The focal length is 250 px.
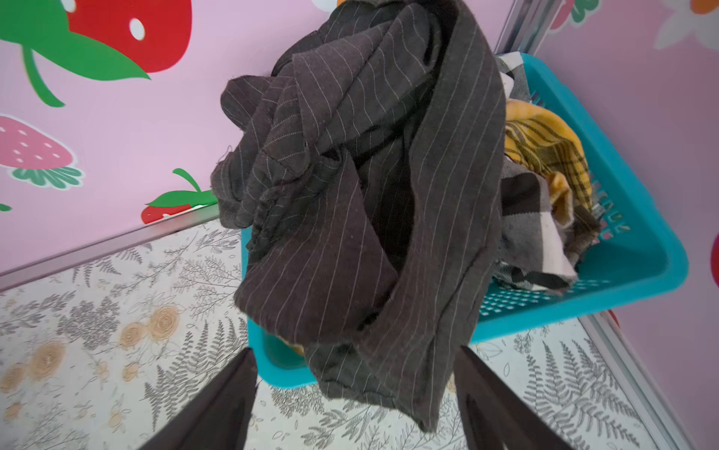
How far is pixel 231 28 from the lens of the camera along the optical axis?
218mm

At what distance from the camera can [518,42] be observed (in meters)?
0.298

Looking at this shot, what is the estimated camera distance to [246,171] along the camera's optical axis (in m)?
0.174

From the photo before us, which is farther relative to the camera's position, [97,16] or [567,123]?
[567,123]

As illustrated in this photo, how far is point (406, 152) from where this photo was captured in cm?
20.3

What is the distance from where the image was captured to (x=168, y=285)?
337 mm

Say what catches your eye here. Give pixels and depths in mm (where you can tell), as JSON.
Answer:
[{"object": "black-and-white checked shirt", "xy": [533, 222], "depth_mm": 182}, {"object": "dark charcoal pinstriped shirt", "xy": [370, 195]}, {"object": "mustard plaid shirt", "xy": [545, 140], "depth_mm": 236}, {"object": "turquoise basket", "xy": [630, 249], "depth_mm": 222}]

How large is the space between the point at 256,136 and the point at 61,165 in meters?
0.272

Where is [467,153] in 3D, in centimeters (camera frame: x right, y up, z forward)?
(8.4, 4.6, 18.9)

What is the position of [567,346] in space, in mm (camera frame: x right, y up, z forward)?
(228, -129, 271)

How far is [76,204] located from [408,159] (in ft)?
1.352

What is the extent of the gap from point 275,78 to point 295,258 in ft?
0.410

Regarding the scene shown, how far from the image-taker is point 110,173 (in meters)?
0.297

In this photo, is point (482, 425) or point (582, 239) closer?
point (482, 425)

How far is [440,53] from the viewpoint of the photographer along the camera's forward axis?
0.606 ft

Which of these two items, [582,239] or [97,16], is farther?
[582,239]

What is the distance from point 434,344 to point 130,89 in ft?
1.089

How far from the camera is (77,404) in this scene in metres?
0.291
